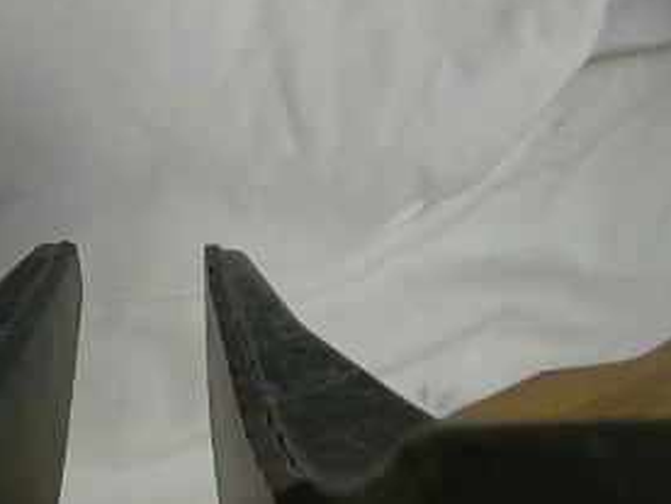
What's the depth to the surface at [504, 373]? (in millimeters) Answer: 300 mm.
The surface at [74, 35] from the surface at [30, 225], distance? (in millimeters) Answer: 34 mm.
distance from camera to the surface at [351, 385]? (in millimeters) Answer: 93 mm.
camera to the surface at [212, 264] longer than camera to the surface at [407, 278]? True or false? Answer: False.
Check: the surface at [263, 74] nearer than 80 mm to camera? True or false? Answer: False.
